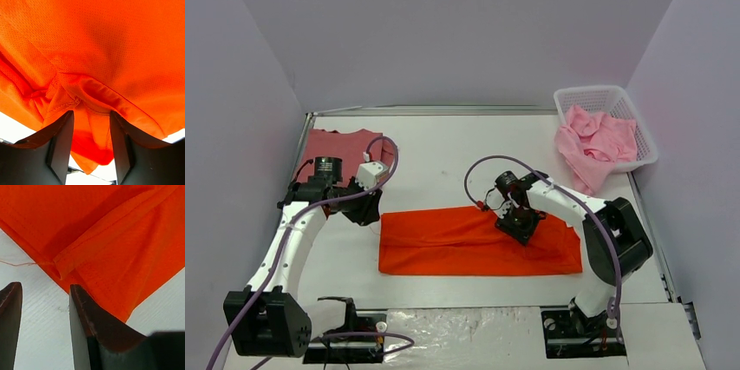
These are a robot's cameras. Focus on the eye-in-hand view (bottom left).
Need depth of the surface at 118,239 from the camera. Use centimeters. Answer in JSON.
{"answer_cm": 27.6}
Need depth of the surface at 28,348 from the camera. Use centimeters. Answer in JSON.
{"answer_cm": 30.0}
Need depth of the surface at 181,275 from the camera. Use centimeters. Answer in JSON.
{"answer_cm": 31.5}
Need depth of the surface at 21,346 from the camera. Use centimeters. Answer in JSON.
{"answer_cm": 29.8}
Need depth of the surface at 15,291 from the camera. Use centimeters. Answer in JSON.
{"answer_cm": 13.7}
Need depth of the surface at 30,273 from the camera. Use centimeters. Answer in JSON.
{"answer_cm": 27.7}
